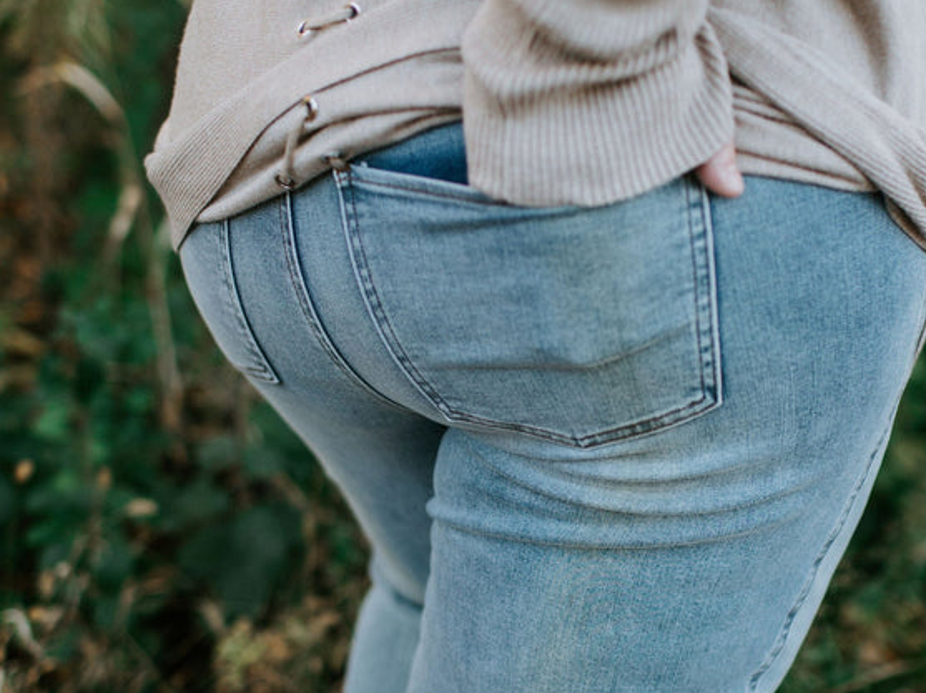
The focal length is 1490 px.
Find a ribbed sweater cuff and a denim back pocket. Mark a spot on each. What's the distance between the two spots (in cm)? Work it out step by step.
Ribbed sweater cuff: at (591, 122), depth ≈ 60.9 cm
Denim back pocket: at (542, 304), depth ≈ 64.0 cm
Gap across the image ≈ 7.3 cm
Depth gap = 64.0 − 60.9 = 3.1 cm
Total distance = √(gap across the image² + depth gap²) = √(7.3² + 3.1²) = 7.9 cm
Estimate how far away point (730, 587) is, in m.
0.722
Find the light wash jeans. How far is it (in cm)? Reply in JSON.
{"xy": [549, 584], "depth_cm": 71.5}
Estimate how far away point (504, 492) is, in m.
0.718
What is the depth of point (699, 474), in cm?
68.2
